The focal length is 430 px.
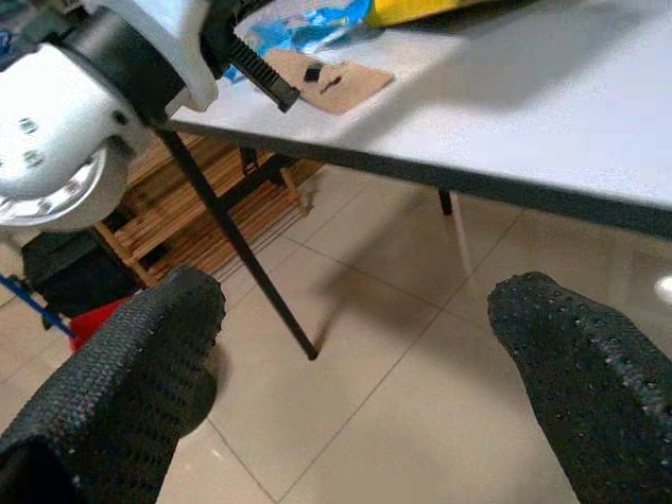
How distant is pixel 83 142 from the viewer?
15.5 cm

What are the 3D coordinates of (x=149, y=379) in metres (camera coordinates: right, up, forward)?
(-0.030, -0.020, 0.068)

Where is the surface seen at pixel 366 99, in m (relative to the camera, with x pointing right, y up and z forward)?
(0.020, 0.103, 0.290)

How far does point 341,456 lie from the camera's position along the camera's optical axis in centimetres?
85.5

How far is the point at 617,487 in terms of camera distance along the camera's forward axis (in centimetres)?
6.4

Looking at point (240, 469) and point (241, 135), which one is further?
point (240, 469)

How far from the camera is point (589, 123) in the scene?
0.630 ft

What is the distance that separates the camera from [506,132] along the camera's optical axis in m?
0.210

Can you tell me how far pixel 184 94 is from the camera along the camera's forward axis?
0.176 metres

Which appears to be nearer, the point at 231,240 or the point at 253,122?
the point at 253,122

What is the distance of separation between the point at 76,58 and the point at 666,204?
0.699 ft

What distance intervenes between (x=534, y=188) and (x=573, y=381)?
0.124m

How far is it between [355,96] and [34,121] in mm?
199

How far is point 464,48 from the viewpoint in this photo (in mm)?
292

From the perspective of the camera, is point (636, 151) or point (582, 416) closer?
point (582, 416)

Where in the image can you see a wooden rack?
[186, 223]

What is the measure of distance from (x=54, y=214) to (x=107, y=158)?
0.028 metres

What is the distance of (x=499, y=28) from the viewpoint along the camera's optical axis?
0.295 metres
